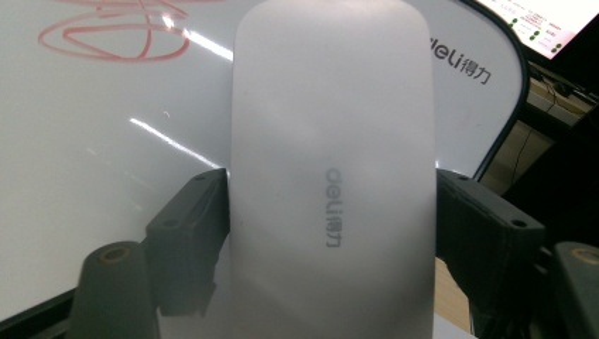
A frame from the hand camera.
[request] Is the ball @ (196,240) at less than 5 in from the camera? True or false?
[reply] I can't answer that: there isn't a ball in the photo.
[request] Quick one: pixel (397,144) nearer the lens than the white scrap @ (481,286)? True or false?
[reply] This image doesn't seem to have a white scrap in it.
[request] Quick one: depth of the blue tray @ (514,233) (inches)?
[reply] I'd need a view that shows the blue tray, and this one doesn't.
[request] What's the camera depth reading for the board @ (106,141) (inches)?
[reply] I'd estimate 5 in.
[request] Find an eraser. Give the pixel, then the depth in inches.
[reply] (332,106), 3 in
[request] How far is the scribble @ (113,33) located from pixel (360,78) (inches)?
[reply] My estimate is 4 in.
